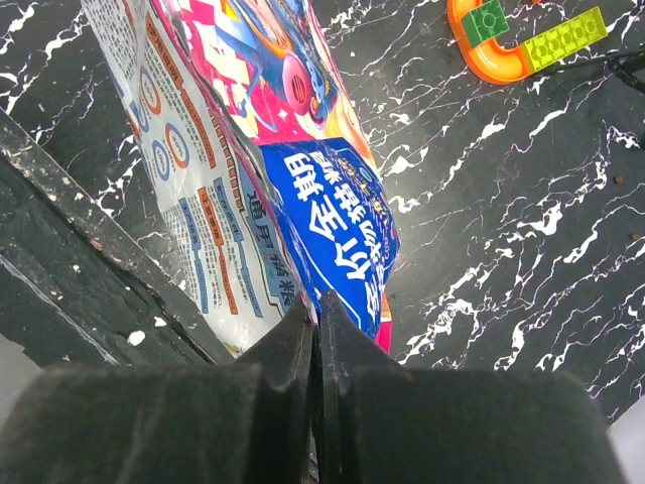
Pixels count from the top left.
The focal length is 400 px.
> depth of the point at (9, 357)
(in cm)
38.6 centimetres
> Distance of the point at (476, 324) from the lens? (in cm)
45.0 centimetres
> Could you estimate how far the point at (572, 14) is from the camera? (in cm)
42.6 centimetres
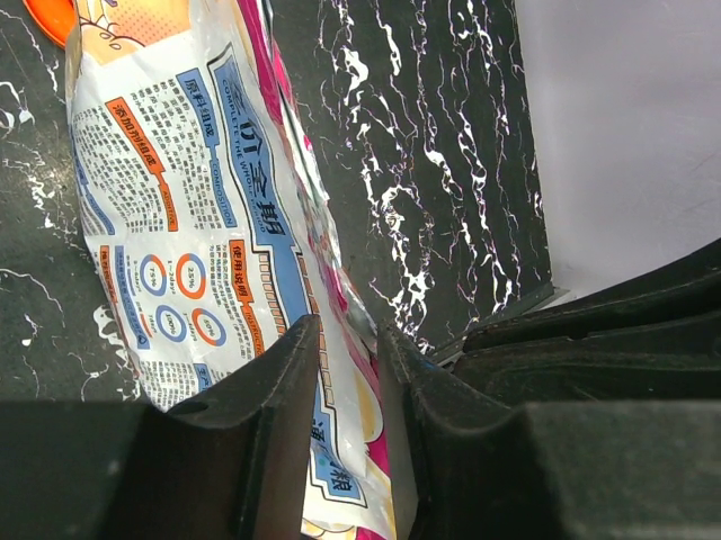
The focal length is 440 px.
> depth of the point at (370, 331)
(in cm)
14.9 centimetres
> Distance of the point at (156, 205) from the lens? (in cm)
23.6 centimetres
> Could you estimate how far the point at (573, 117) is from the camera? (in cm)
56.6 centimetres
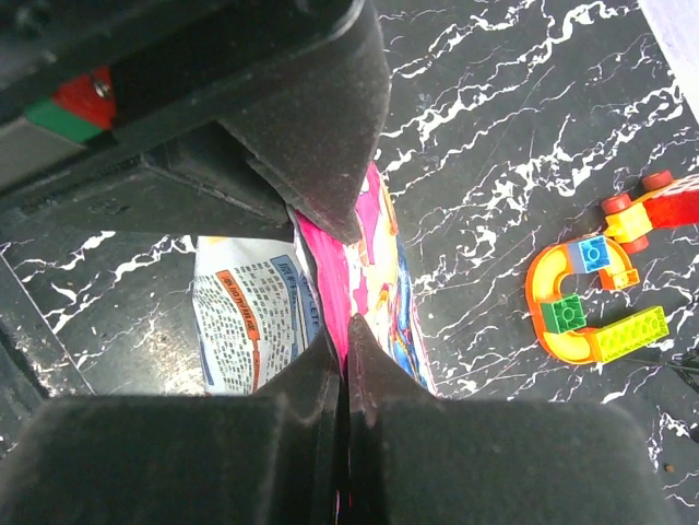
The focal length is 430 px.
> depth of the point at (320, 71)
(in cm)
4.6 centimetres
> Distance of the point at (95, 306) from the lens? (in cm)
35.8 centimetres
> Could you estimate how far the point at (454, 387) is from the camera? (in cm)
42.7 centimetres
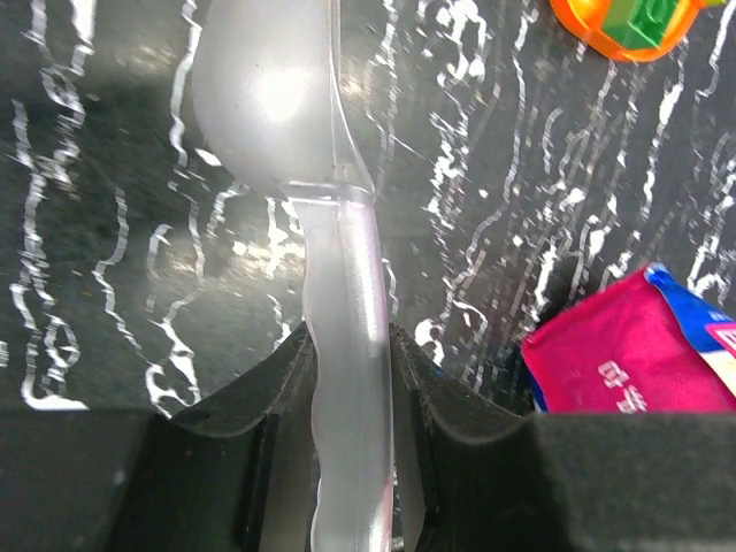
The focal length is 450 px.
> depth of the point at (194, 389)
(in cm)
25.3 centimetres
> Distance of the point at (699, 184) from the lens? (in cm)
37.4 centimetres
> Could you estimate how far the point at (297, 129) is from the camera? (in cm)
12.6 centimetres
